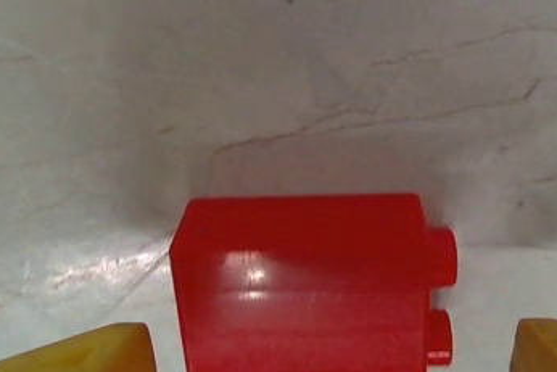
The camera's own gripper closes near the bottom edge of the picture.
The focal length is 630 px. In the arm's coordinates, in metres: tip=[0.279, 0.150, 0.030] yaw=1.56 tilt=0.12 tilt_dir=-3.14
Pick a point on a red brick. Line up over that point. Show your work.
Red brick: at (305, 301)
Where the gripper would land: (330, 345)
Gap right in the image ≈ -0.004 m
Gap up in the image ≈ 0.008 m
Image right, in the arm's axes = (cos(yaw), sin(yaw)) = (cos(1.56), sin(1.56)) = (0.011, 1.000)
Image up, in the arm's axes = (-sin(yaw), cos(yaw)) = (-1.000, 0.011)
Move = gap right × image right + gap up × image up = -0.004 × (0.011, 1.000) + 0.008 × (-1.000, 0.011) = (-0.008, -0.004) m
New position = tip + move = (0.279, 0.150) + (-0.008, -0.004) = (0.271, 0.146) m
Distance to move = √((-0.008)² + (-0.004)²) = 0.009 m
Lined up before the move (within 0.02 m)? 0.009 < 0.02, so yes
